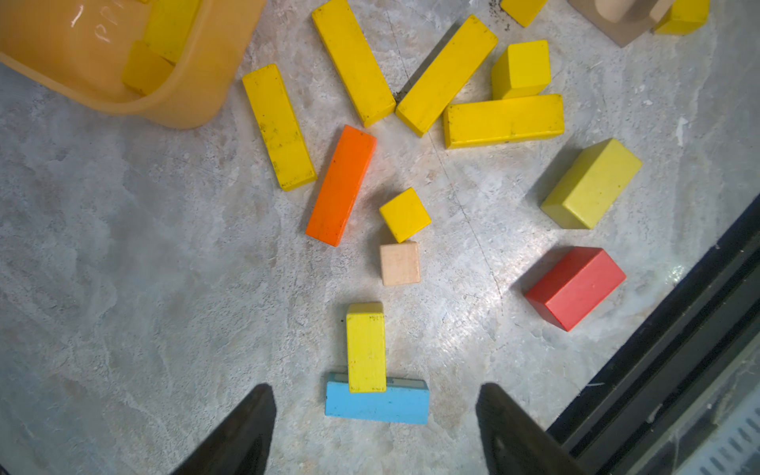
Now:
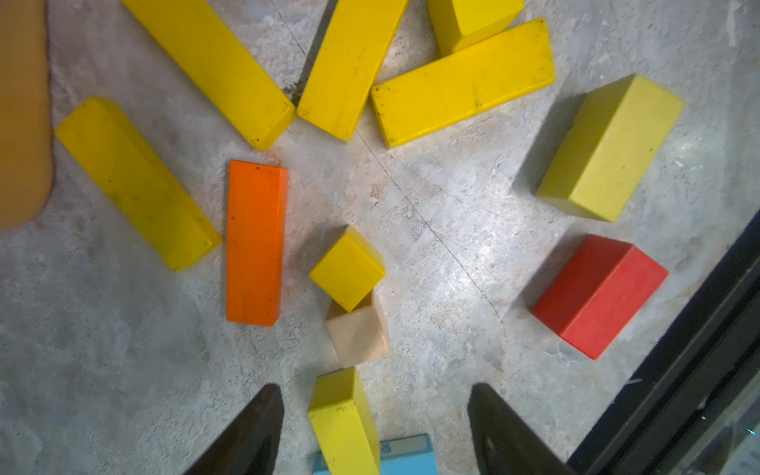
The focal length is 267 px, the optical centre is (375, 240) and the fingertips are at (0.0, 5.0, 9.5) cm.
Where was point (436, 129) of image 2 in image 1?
[481, 143]
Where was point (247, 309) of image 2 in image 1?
[322, 228]
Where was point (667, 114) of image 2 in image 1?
[631, 167]
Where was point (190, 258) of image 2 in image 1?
[295, 181]
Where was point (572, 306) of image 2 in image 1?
[556, 285]
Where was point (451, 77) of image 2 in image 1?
[498, 113]
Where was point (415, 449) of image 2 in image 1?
[414, 385]
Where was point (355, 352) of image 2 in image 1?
[395, 274]
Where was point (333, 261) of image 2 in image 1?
[397, 203]
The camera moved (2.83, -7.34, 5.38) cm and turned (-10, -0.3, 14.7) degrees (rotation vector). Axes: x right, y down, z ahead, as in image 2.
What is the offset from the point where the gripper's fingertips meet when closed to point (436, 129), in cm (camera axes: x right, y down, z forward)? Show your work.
Same point in image 1: (481, 143)
Lens distortion: small
Without the rotation = (481, 143) rotated by (10, 0.3, -14.7) degrees = (456, 59)
Shift in y = 59 - 129 = -70 px
Pixels from centre = 59 - 240 = -181 px
Depth = (focal length * move down - pixels from centre * move ahead) / shift = (267 * (-7.34) - (-181) * 5.38) / (-70) = (-1959.78 - (-973.78)) / (-70) = -986 / (-70) = 14.1 cm
Right of the camera: about 3.2 cm
Down from the camera: about -5.5 cm
From the fingertips = (right, down, depth) - fingertips = (3.2, -5.5, 14.1) - (0.0, 5.0, 9.5) = (3.2, -10.5, 4.6) cm
Between the fingers? no
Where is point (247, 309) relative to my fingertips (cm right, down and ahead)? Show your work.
Same point in image 1: (322, 228)
Lens distortion: small
Without the rotation = (322, 228) rotated by (10, 0.3, -14.7) degrees = (315, 195)
Shift in y = 195 - 309 = -114 px
Pixels from centre = 195 - 240 = -45 px
Depth = (focal length * move down - pixels from centre * move ahead) / shift = (267 * (-7.34) - (-45) * 5.38) / (-114) = (-1959.78 - (-242.1)) / (-114) = -1717.68 / (-114) = 15.1 cm
Right of the camera: about -7.2 cm
Down from the camera: about 3.7 cm
From the fingertips = (right, down, depth) - fingertips = (-7.2, 3.7, 15.1) - (0.0, 5.0, 9.5) = (-7.2, -1.3, 5.6) cm
Between the fingers? no
